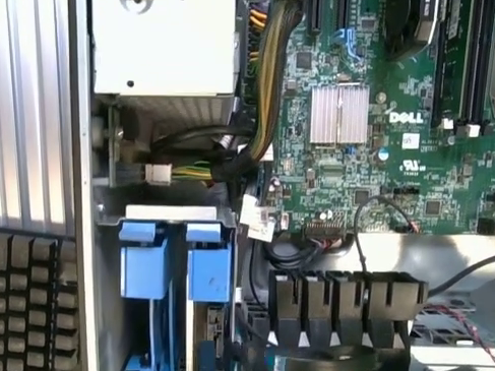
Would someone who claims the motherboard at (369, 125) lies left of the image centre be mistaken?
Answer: yes
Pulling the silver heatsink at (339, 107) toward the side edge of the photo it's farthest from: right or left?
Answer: left
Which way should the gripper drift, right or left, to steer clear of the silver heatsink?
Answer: left
